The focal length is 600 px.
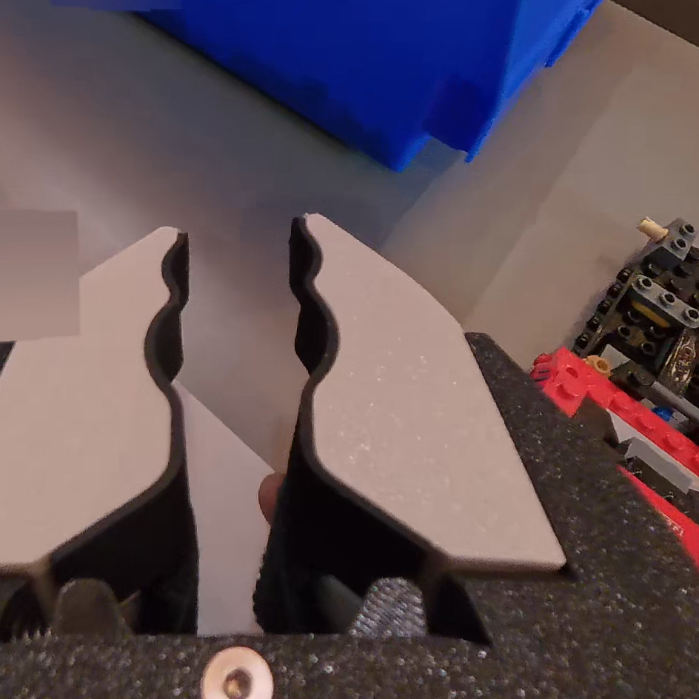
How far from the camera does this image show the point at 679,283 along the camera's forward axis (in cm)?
21.4

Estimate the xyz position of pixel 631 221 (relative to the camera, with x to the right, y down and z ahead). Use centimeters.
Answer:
(10.1, -5.0, 23.8)

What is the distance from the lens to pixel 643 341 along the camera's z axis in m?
0.210

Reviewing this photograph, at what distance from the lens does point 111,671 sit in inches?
2.04

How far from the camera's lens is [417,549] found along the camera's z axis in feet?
0.227

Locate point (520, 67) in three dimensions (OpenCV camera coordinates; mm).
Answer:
(46, -80, 168)

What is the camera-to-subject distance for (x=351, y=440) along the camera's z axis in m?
0.079

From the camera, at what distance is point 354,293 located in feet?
0.340

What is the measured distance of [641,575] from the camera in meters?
0.071

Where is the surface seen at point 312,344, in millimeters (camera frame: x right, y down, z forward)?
(-8, -2, 106)

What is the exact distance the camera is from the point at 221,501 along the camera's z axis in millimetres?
153

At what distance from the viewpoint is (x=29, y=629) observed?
0.063m
